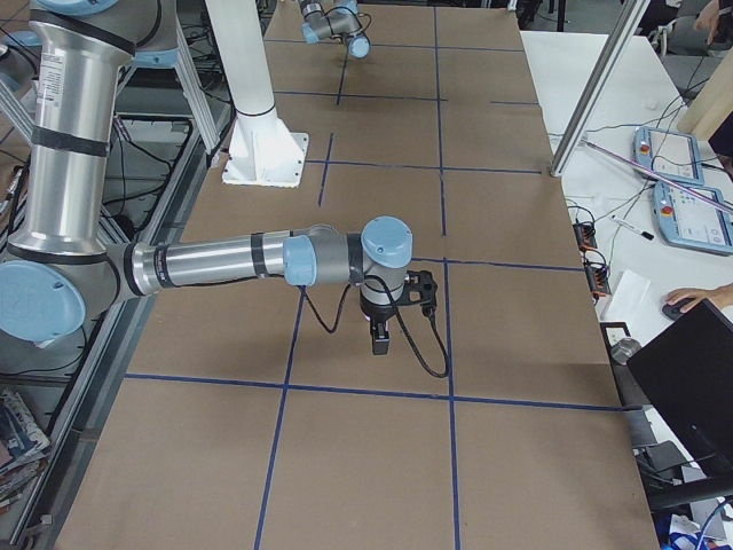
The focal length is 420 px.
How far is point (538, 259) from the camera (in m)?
1.243
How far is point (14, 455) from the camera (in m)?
1.483
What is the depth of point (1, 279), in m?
0.541
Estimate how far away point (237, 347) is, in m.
1.083
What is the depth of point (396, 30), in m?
2.045
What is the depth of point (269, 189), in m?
1.402
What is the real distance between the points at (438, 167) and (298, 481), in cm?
105.7
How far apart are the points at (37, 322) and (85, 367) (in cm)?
149.7
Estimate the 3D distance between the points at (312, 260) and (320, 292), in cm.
57.3
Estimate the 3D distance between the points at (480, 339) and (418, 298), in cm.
44.2
